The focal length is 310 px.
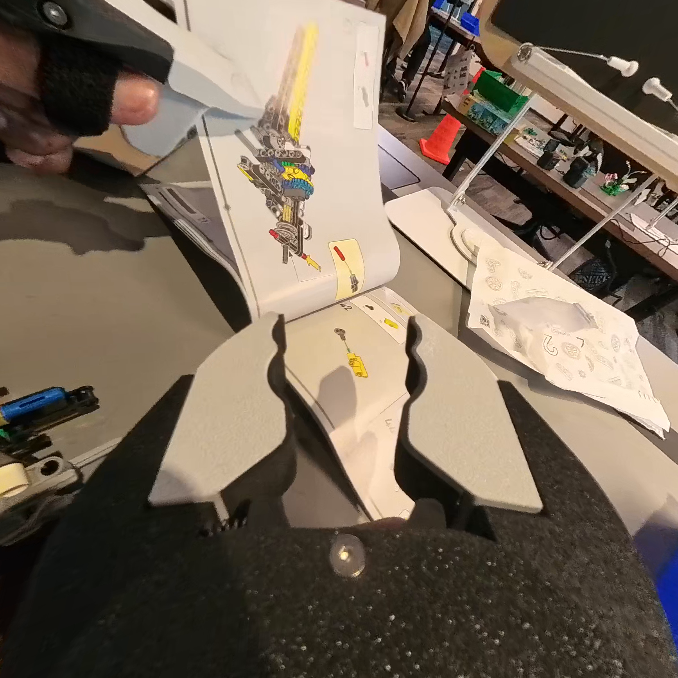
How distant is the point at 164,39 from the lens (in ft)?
0.418

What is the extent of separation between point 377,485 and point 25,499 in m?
0.145

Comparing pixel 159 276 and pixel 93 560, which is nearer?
pixel 93 560

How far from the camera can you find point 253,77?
0.546 ft

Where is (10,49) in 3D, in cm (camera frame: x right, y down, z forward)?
(-11.8, -10.4, 11.6)

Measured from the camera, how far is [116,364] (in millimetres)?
171

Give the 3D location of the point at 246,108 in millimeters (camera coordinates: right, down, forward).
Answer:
(-48, -120, 164)

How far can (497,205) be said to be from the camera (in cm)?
280.7

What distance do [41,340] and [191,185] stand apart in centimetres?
16.7

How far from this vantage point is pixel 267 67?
6.63 inches

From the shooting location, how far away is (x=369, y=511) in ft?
0.547

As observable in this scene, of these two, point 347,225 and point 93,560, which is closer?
point 93,560

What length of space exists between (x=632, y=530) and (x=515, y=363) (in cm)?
14.0

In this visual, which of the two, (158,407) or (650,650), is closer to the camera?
(650,650)

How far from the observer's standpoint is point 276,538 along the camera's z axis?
0.052m

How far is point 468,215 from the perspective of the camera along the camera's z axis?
1.370ft

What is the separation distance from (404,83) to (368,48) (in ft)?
14.302

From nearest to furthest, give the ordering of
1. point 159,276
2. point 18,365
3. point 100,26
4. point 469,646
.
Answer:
point 469,646, point 100,26, point 18,365, point 159,276

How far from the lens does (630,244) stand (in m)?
1.155

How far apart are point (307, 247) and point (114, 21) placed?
0.121 meters

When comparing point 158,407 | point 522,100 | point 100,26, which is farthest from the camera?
point 522,100

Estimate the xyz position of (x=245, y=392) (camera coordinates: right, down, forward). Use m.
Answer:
(-0.025, 0.014, 0.086)

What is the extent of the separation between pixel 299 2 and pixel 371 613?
0.806ft
